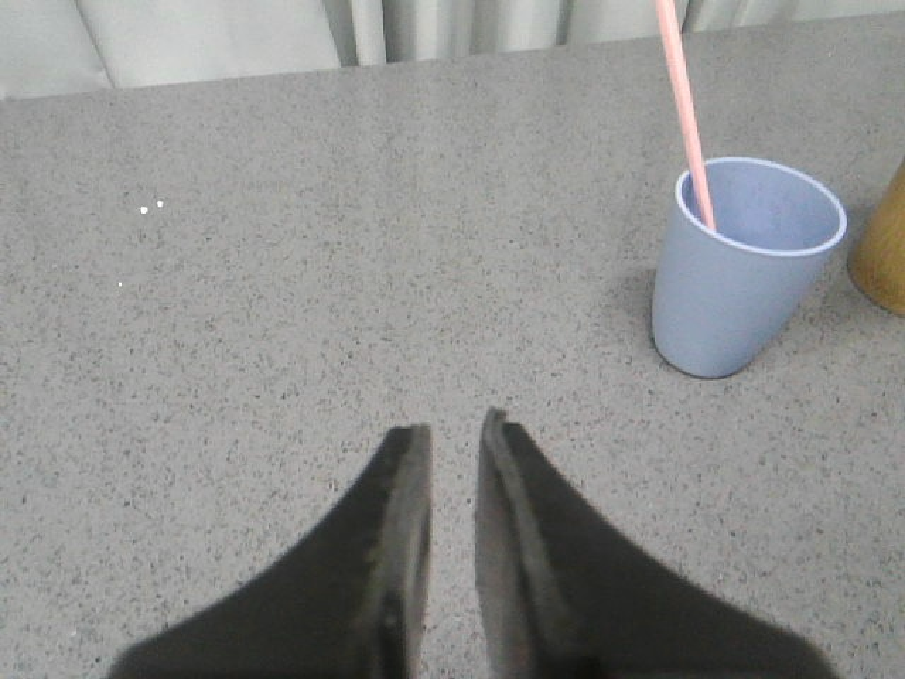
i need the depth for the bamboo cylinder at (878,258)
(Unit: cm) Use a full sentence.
The z-distance from the camera to the bamboo cylinder at (878,258) is 43.1 cm.
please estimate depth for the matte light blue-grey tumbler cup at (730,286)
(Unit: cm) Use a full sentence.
Looking through the camera, the matte light blue-grey tumbler cup at (730,286) is about 32.8 cm away.
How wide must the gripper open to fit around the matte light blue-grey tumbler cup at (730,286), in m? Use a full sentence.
In reality, the matte light blue-grey tumbler cup at (730,286) is 0.073 m wide.
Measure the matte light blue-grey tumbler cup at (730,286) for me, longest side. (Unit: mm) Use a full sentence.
The actual length of the matte light blue-grey tumbler cup at (730,286) is close to 117 mm.
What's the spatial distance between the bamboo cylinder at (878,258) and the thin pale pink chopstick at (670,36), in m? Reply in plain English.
Straight-line distance, the bamboo cylinder at (878,258) to the thin pale pink chopstick at (670,36): 0.220 m.
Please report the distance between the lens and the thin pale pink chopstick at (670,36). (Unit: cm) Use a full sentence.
Looking through the camera, the thin pale pink chopstick at (670,36) is about 31.7 cm away.
